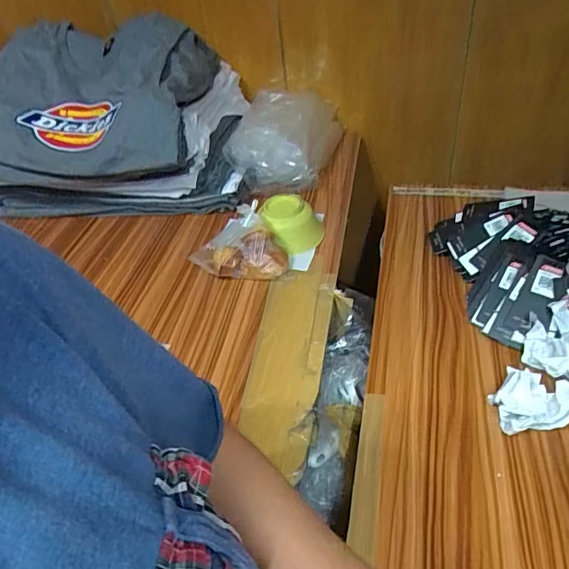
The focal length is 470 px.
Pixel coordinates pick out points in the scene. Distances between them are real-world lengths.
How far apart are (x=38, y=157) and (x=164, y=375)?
0.793 meters

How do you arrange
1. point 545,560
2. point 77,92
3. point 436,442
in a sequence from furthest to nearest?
point 77,92 > point 436,442 > point 545,560

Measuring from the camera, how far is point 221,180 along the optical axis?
0.963 meters

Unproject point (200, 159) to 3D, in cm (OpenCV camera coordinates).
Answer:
(-16.1, -24.0, 90.6)

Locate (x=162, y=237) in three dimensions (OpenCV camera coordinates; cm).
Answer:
(-26.1, -10.0, 101.7)

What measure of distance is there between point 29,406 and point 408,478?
456 mm

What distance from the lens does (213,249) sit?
2.639 feet

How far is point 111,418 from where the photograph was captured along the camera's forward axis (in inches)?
8.35

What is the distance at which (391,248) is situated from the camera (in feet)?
2.884

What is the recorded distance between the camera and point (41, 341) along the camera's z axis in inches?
7.47

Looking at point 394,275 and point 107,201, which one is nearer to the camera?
point 394,275

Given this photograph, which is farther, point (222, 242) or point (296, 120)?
point (296, 120)

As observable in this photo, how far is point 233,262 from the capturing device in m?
0.792

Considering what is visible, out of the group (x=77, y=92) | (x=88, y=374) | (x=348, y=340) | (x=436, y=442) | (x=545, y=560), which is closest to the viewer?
(x=88, y=374)

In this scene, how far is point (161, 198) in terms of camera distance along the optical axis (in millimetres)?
969

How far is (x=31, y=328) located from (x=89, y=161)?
0.787m

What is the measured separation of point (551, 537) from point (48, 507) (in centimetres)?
49.5

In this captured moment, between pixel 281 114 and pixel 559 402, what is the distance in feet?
2.503

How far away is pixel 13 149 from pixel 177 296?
0.471m

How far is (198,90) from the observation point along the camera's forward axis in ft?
2.976

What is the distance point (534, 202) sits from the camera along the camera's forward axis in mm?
775

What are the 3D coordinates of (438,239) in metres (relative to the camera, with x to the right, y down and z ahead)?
(0.256, -0.074, 0.788)

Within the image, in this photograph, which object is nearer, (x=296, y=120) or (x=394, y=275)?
(x=394, y=275)
